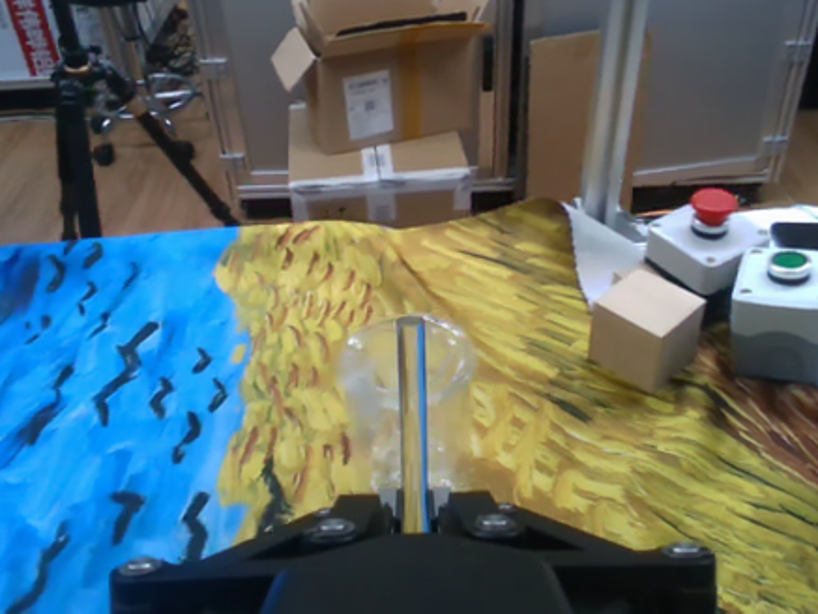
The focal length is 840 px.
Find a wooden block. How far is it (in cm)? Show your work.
Location: (644, 324)
Edges: (596, 305), (693, 354)
Span in the image = sqrt((693 - 596)**2 + (354 - 305)**2) = 109 px
Actual span ~ 8.4 cm
Depth = focal length * actual span / span in the image = 840 * 8.4 / 109 = 64.7 cm
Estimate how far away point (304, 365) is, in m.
0.67
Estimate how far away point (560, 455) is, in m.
0.59
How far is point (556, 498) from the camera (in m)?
0.56
